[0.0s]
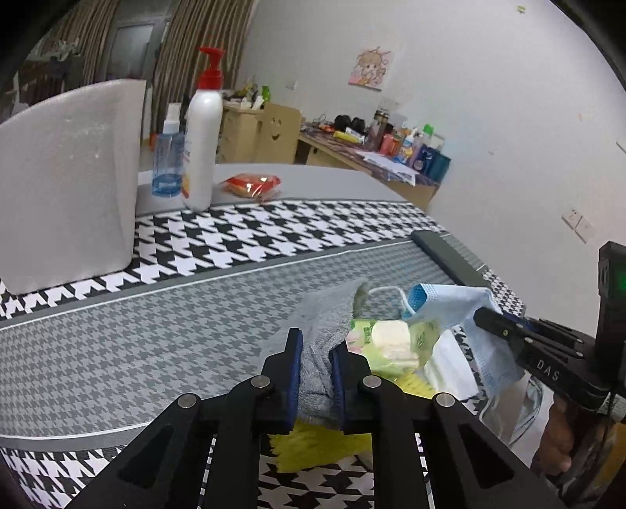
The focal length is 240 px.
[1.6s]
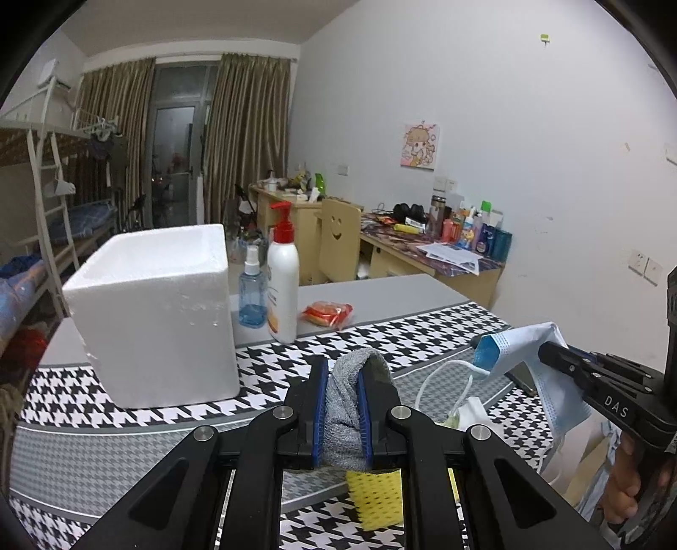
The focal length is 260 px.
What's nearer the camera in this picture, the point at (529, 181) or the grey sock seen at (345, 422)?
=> the grey sock seen at (345, 422)
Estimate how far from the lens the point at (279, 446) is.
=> 2.4 inches
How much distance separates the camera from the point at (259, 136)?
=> 120.4 inches
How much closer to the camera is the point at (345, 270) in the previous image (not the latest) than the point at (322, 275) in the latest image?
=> 51.7 inches
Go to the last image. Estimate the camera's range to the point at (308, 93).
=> 101.5 inches
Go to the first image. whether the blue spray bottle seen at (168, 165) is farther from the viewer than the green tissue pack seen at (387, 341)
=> yep
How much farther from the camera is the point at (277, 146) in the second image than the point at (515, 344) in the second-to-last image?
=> 122.4 inches
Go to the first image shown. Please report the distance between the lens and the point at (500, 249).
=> 34.2 inches
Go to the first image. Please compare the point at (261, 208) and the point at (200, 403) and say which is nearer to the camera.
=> the point at (200, 403)
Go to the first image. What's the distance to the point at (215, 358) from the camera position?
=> 5.7 inches
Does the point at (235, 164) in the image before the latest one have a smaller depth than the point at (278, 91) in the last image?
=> yep
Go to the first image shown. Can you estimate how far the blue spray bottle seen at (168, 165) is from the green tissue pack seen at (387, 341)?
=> 12.5 inches
